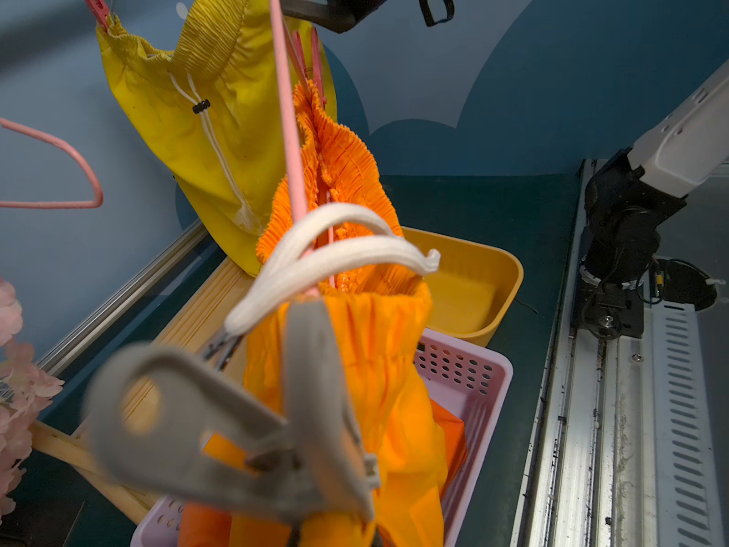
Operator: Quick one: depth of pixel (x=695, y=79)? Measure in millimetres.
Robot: 555 millimetres
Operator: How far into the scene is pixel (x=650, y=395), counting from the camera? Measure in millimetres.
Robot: 364 millimetres
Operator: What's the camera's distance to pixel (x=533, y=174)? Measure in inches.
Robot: 27.2 inches
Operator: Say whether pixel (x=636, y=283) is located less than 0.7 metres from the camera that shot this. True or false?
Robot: true
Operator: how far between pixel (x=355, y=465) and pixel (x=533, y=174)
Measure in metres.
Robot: 0.746 metres
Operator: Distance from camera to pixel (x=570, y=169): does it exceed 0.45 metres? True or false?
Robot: true
